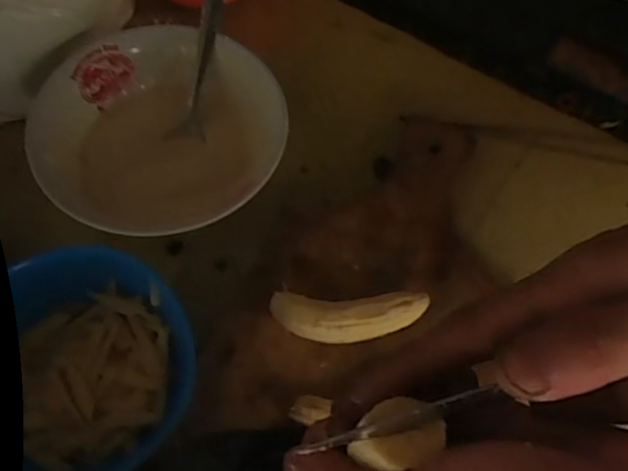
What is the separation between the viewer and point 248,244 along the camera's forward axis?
0.40 meters

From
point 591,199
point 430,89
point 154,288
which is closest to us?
point 154,288

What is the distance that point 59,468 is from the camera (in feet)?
1.09

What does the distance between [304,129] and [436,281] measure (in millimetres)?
157

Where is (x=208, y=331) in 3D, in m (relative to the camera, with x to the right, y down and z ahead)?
(-0.065, 0.059, 0.373)

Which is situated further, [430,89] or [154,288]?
[430,89]

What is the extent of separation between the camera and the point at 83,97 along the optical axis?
0.41 metres

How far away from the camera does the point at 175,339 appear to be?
34.4cm

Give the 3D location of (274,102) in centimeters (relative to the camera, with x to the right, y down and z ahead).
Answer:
(-2.5, -8.5, 38.8)

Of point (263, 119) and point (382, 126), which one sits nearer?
point (263, 119)

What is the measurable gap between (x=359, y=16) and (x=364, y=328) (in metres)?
0.29

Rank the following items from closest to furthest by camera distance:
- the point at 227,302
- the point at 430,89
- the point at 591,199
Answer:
1. the point at 227,302
2. the point at 591,199
3. the point at 430,89

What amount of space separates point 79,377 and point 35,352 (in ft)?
0.11

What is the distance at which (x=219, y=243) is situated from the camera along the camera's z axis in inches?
16.05

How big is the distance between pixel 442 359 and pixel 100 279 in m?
0.24

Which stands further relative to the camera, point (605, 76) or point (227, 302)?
point (605, 76)

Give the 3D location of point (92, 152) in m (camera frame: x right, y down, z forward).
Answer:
(-0.148, -0.056, 0.404)

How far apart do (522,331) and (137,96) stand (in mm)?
339

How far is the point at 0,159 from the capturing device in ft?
1.47

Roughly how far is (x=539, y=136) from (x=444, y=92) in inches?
3.15

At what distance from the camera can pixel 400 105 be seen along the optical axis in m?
0.47

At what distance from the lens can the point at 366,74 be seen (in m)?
0.49

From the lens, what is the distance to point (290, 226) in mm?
399
